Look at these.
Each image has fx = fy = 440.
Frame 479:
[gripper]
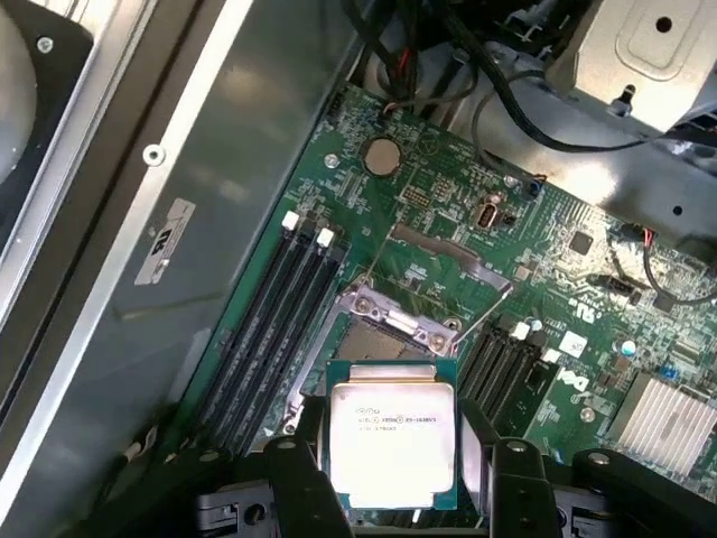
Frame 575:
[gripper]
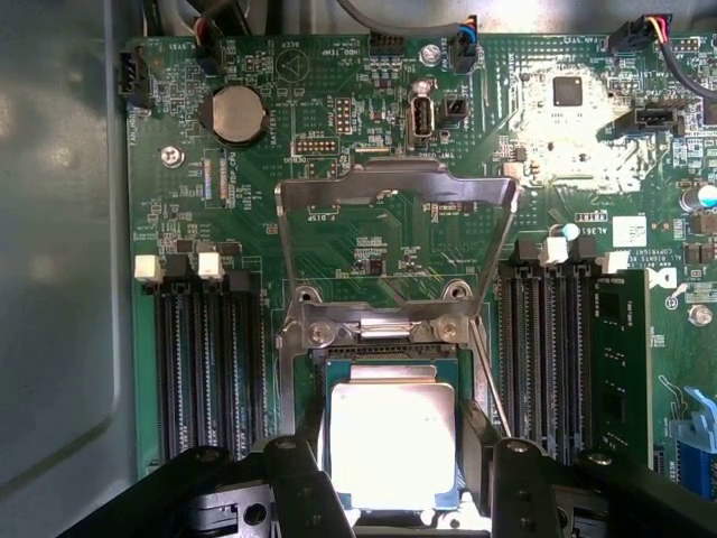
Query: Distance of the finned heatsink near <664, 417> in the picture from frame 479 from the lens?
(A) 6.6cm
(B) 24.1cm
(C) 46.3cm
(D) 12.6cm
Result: B
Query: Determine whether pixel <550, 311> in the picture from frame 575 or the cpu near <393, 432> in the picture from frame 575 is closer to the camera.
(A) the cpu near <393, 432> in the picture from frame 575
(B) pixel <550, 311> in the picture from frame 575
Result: A
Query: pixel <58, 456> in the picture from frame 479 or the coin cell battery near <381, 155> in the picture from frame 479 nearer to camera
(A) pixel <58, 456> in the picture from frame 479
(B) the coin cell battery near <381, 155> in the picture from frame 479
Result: A
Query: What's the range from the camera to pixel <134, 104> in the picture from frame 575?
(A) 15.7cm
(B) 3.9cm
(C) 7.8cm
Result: A
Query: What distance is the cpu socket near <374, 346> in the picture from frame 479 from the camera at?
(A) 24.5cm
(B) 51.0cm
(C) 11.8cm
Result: A
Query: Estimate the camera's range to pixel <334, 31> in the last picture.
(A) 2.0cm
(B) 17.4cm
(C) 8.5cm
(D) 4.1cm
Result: B
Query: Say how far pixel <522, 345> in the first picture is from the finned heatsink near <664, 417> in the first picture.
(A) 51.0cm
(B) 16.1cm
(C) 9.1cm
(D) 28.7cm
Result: C
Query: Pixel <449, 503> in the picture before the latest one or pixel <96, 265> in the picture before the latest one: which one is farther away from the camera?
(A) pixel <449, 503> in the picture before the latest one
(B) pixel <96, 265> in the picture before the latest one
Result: A
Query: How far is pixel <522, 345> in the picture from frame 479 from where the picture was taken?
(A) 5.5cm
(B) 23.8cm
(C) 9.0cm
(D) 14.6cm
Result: B
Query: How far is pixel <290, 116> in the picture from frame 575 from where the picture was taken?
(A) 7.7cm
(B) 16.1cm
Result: B
